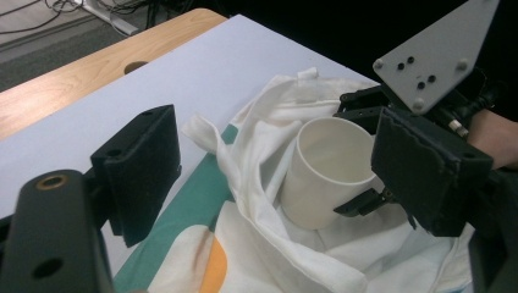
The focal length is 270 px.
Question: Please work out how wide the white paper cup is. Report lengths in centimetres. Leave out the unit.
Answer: 6.7

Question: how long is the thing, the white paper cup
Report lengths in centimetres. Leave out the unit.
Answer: 11.3

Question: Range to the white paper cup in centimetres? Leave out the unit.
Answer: 21.3

